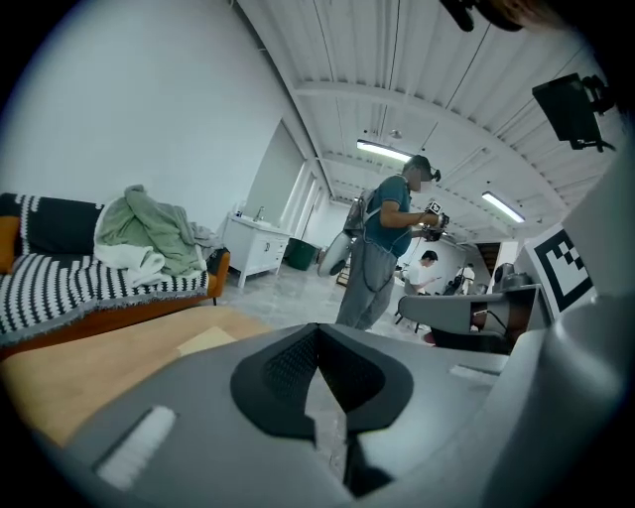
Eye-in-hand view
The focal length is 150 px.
Which one is closer to the lens, the spot at pixel (x=247, y=168) or the spot at pixel (x=306, y=159), in this image? Tell me briefly.

The spot at pixel (x=247, y=168).

camera to the spot at pixel (x=443, y=281) distance pls
Tell me briefly.

The spot at pixel (x=443, y=281) sits about 3.58 metres away.

between the spot at pixel (x=321, y=192) and the spot at pixel (x=243, y=184) which is further from camera
Tell me briefly.

The more distant is the spot at pixel (x=321, y=192).

At what distance from the camera does the spot at pixel (x=426, y=264) appear? Tell me briefly.

The camera is 2.01 metres from the spot at pixel (x=426, y=264).

